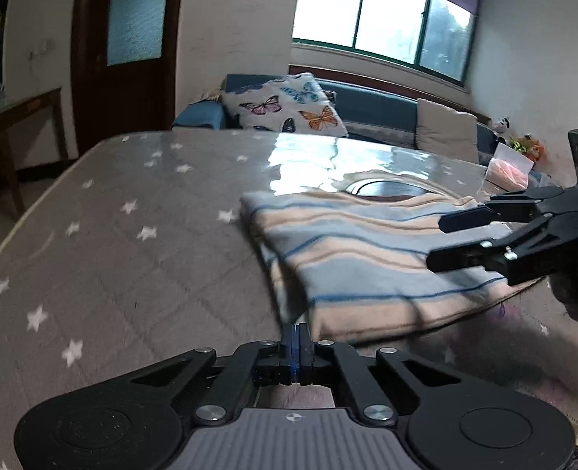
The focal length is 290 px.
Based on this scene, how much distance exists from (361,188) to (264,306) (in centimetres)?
27.4

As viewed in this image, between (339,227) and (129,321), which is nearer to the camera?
(129,321)

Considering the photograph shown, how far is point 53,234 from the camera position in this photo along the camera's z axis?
25.7 centimetres

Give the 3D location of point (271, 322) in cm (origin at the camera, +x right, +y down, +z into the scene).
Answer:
(-1.3, 6.4, 20.7)

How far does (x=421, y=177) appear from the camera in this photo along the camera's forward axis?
0.508 metres

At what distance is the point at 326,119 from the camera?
5.168 ft

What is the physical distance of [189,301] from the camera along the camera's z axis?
8.37 inches

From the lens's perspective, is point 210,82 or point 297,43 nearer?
point 210,82

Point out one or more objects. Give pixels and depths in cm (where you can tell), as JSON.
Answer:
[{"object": "wide window", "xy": [385, 25]}, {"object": "blue sofa", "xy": [374, 104], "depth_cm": 184.3}]

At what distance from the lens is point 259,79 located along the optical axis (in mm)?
1719

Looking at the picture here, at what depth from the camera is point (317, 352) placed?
11.4 centimetres

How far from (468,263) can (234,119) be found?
1547mm

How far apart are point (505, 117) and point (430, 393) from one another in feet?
10.092

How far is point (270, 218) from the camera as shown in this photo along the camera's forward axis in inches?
10.46

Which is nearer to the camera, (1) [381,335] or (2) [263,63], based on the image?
(1) [381,335]

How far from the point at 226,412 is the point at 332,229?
207 mm

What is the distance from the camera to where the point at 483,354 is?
0.625 feet

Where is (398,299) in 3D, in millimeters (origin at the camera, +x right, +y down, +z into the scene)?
(81, 47, 200)
